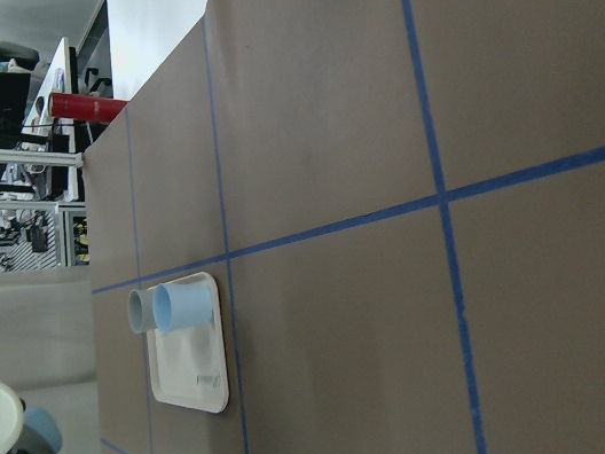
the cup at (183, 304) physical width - 6.7 cm.
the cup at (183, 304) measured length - 9.6 cm.
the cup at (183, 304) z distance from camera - 79.4 cm.
